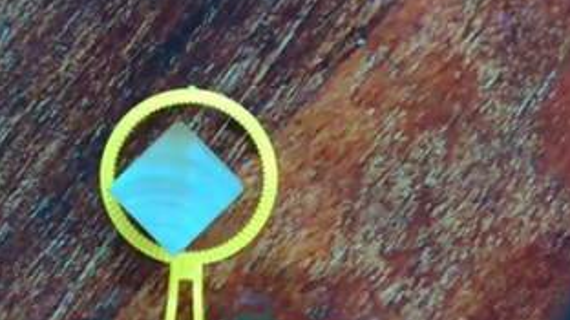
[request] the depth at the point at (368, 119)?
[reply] Approximately 28.9 centimetres
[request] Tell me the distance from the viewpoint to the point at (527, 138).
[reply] Approximately 29.4 centimetres
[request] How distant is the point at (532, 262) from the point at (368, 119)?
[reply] Approximately 7.3 centimetres
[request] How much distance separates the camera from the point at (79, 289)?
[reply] Approximately 28.3 centimetres
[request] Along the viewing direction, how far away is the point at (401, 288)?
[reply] Approximately 29.2 centimetres
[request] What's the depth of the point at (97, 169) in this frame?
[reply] Approximately 28.2 centimetres
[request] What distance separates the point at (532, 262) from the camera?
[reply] Approximately 29.6 centimetres
